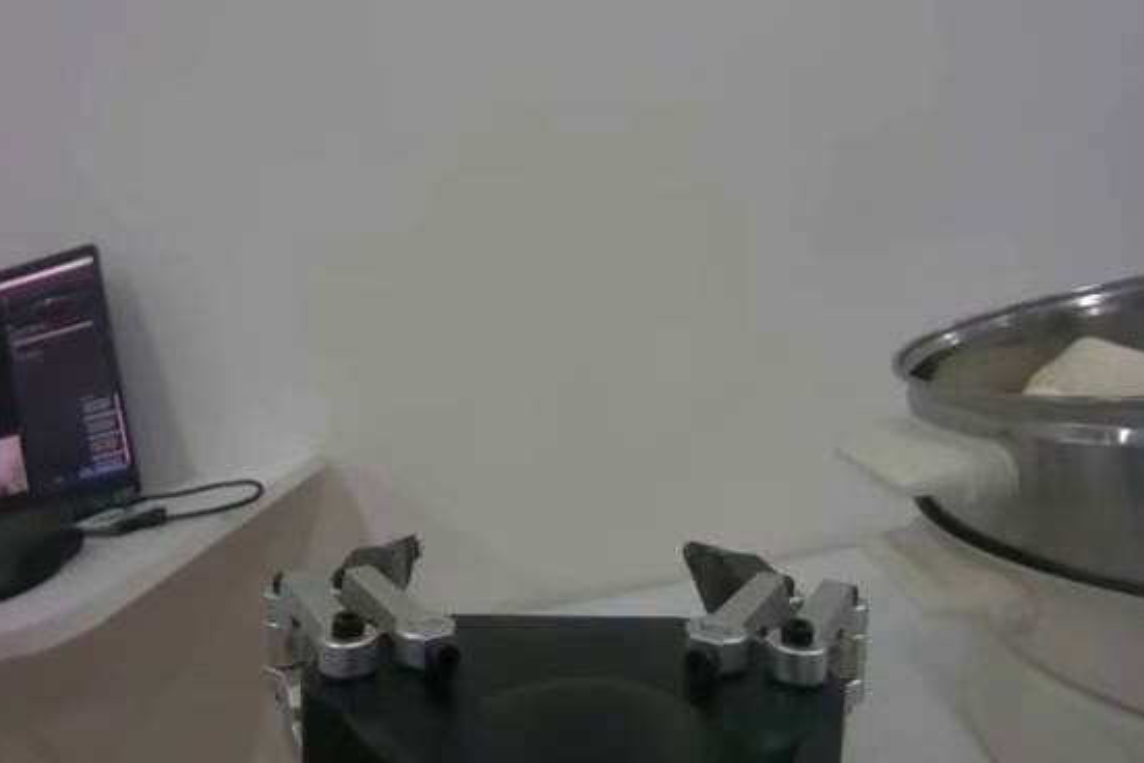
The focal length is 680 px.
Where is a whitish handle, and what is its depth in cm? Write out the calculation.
Pixel: (923, 459)
Edge pixels: (853, 440), (1016, 488)
Apparent size = sqrt((1016 - 853)^2 + (488 - 440)^2) = 170 px
Physical size ≈ 7.6 cm
Distance = focal length * physical size / apparent size = 680 * 7.6 / 170 = 30.4 cm
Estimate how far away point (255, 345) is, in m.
0.686
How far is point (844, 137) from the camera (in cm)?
58.6
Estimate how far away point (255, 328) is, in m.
0.684
